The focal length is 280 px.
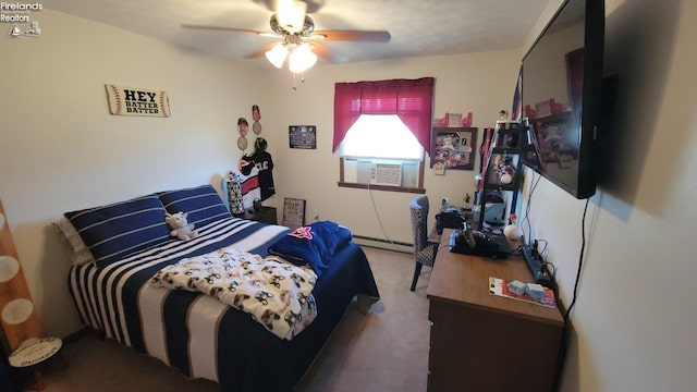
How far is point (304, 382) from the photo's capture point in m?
1.78

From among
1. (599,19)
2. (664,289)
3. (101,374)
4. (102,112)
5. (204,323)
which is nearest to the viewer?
(664,289)

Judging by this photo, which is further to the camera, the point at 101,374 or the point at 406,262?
the point at 406,262

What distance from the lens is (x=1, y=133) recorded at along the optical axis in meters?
1.78

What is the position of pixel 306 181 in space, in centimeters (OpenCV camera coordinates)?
(-60, -21, 405)

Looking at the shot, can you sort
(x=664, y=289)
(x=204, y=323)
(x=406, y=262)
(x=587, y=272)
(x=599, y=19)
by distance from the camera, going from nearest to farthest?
(x=664, y=289) → (x=599, y=19) → (x=587, y=272) → (x=204, y=323) → (x=406, y=262)

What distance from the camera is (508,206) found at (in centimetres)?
262

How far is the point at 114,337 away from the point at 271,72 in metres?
3.33

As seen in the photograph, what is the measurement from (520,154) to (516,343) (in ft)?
4.24

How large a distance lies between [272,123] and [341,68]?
1247 mm

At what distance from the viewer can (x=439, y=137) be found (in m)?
3.23

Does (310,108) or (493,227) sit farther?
(310,108)

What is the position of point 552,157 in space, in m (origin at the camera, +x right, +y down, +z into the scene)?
(0.81, -0.15, 1.13)

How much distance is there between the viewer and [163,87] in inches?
106

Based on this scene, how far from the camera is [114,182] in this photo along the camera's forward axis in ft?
7.82

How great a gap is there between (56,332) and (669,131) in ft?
11.2

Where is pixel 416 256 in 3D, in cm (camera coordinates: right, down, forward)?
(63, 56, 263)

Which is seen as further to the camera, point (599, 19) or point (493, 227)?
point (493, 227)

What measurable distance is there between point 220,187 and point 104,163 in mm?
1197

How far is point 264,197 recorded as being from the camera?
402 cm

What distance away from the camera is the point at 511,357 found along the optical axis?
123 centimetres

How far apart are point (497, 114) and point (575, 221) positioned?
215cm

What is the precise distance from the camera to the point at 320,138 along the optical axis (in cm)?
381
